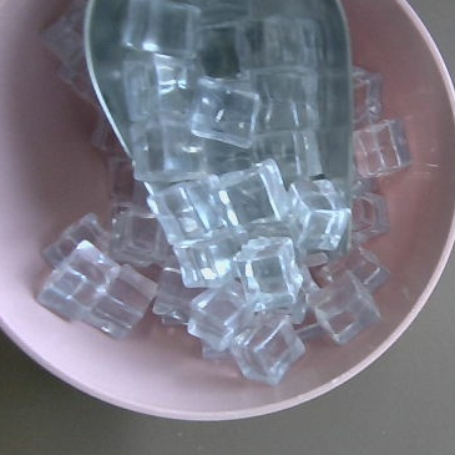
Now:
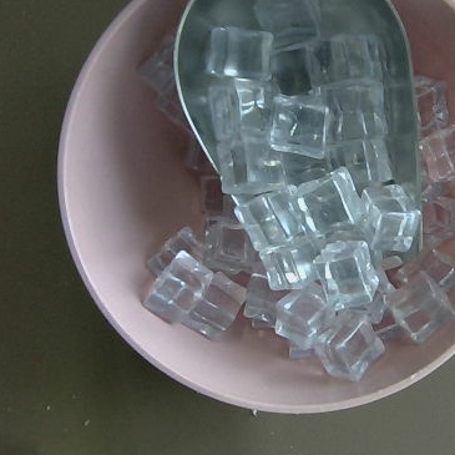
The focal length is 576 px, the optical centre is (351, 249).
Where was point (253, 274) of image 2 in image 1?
[165, 268]
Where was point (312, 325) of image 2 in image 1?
[229, 326]
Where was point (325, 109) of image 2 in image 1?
[255, 95]
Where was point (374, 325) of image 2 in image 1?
[295, 326]
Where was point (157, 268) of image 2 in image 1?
[55, 258]
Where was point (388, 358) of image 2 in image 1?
[308, 359]
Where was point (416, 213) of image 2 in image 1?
[346, 212]
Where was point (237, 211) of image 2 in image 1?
[150, 200]
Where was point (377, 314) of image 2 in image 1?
[298, 314]
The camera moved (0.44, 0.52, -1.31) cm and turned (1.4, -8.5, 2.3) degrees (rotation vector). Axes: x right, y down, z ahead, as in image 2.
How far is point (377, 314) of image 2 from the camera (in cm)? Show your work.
Match in image 1: (298, 314)
Lens distortion: small
With the camera's turn undone = (298, 314) rotated by (-1.4, 8.5, -2.3) degrees = (387, 329)
Disparity in y = 329 − 314 = 15 px
Pixels from centre = 329 − 249 = 80 px
Depth = (focal length × move down − pixels from centre × move ahead) ÷ disparity = (576 × 0.52 − 80 × (-1.31)) ÷ 15 = (299.52 − (-104.8)) ÷ 15 = 404.32 ÷ 15 = 27.0 cm
